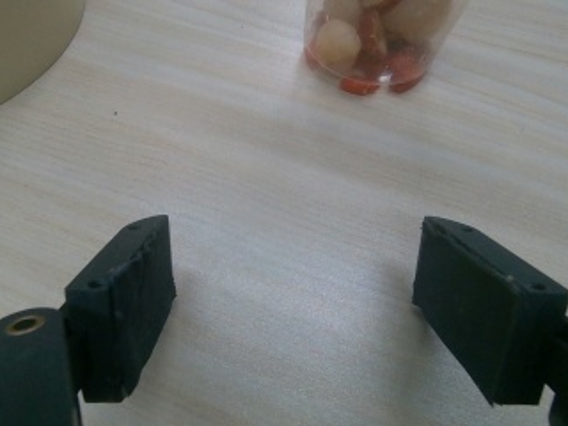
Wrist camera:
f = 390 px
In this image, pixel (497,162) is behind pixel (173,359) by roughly 3.4 cm.
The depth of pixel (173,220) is 12.0 cm.
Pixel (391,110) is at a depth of 14.4 cm.
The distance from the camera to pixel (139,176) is 12.6 cm.
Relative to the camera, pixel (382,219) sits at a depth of 12.4 cm.
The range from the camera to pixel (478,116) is 14.4 cm.
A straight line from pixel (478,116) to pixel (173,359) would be 13.2 cm long.
